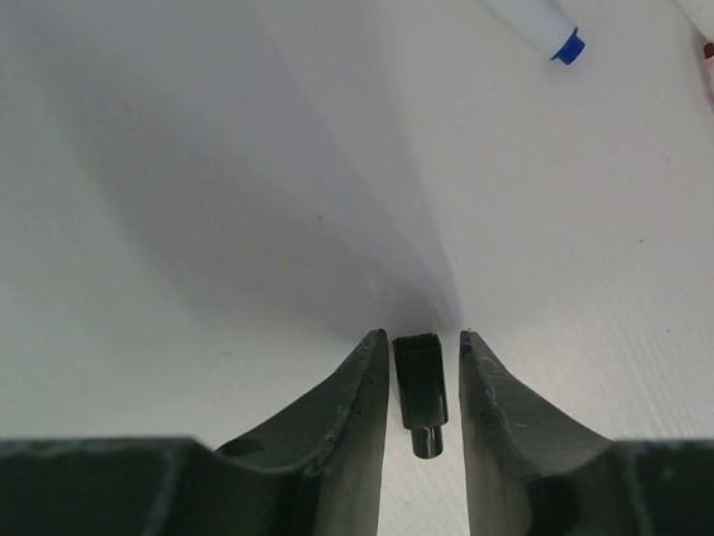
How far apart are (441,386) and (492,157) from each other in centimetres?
6.4

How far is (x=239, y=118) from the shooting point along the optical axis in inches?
5.61

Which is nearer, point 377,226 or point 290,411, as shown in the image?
point 290,411

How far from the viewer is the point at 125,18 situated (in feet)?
0.454

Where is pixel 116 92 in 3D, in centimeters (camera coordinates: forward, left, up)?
(14.2, 5.8, 4.3)

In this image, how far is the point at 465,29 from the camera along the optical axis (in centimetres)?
13.7

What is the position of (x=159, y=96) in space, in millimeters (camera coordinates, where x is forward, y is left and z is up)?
(142, 48, 42)

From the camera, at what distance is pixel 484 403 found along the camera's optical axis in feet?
0.302

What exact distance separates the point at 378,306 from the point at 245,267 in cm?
3.7

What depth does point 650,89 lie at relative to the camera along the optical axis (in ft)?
0.454

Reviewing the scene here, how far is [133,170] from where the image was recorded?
146 millimetres

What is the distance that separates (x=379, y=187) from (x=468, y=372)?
0.056 m

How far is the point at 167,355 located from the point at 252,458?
0.308 feet

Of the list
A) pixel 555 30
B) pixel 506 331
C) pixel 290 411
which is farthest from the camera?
pixel 506 331

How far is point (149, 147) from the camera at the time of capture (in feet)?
0.474

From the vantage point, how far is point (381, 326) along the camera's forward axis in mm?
153

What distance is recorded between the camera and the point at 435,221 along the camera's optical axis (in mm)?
147

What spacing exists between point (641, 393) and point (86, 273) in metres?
0.162

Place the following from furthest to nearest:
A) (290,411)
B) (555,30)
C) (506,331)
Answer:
1. (506,331)
2. (555,30)
3. (290,411)

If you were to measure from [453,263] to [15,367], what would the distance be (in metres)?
0.121

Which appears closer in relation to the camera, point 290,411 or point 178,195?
point 290,411

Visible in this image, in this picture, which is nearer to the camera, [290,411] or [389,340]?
[290,411]

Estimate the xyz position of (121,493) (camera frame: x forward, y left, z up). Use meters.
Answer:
(0.034, 0.014, -0.014)
